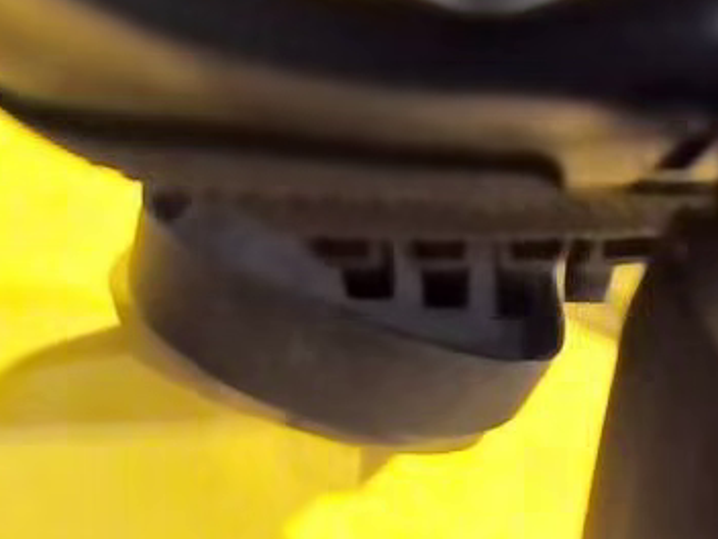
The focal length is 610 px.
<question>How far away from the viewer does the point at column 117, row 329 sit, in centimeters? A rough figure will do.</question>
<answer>About 18 centimeters.</answer>
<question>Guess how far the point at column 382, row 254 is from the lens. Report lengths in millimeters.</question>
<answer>About 104 millimeters.</answer>
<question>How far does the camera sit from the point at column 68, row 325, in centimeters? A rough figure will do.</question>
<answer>About 18 centimeters.</answer>
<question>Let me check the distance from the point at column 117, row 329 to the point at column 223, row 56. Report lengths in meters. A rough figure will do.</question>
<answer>About 0.14 meters.</answer>
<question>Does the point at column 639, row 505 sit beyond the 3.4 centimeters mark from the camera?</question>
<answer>Yep.</answer>
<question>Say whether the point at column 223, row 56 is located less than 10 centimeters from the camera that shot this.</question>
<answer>Yep.</answer>
